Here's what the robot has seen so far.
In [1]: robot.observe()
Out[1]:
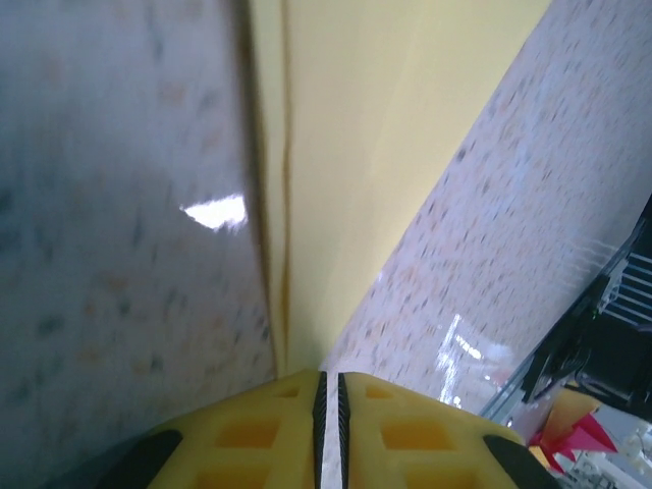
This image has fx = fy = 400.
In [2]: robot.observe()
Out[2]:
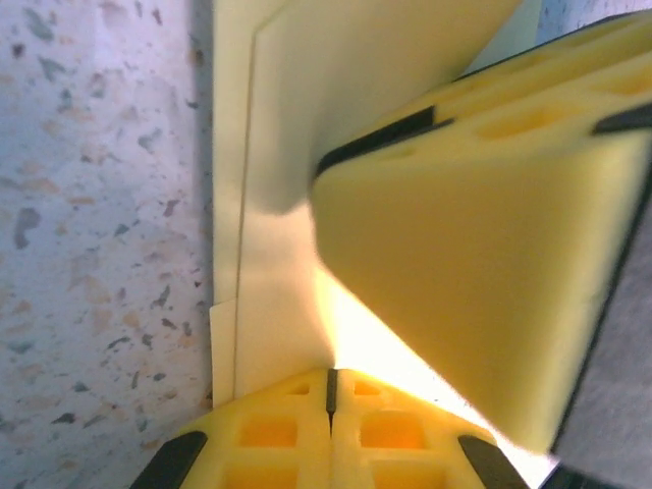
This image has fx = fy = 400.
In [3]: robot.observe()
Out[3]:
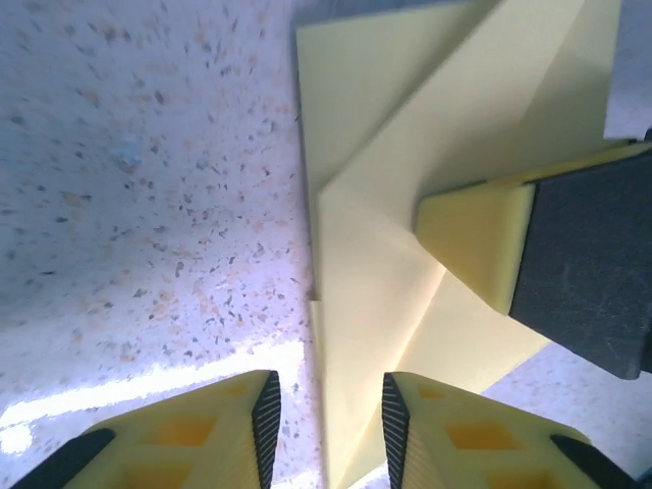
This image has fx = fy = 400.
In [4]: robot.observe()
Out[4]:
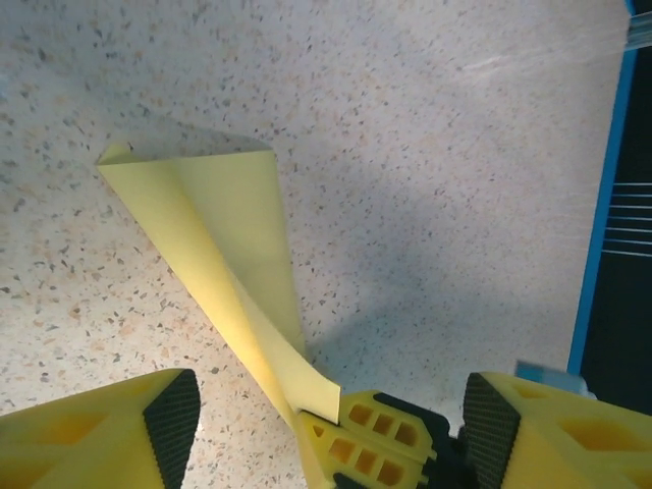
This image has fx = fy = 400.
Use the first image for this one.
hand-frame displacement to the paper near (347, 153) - 2 millimeters to the right, 55 millimeters up, 3 millimeters forward
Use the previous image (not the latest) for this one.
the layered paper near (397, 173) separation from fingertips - 75 millimeters
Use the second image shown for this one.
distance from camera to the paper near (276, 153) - 65 millimeters
